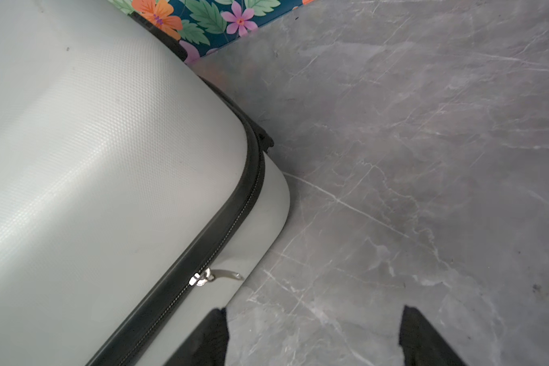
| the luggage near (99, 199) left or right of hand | Left. |
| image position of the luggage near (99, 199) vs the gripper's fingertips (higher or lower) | Higher. |
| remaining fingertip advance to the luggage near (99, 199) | 5 cm. |
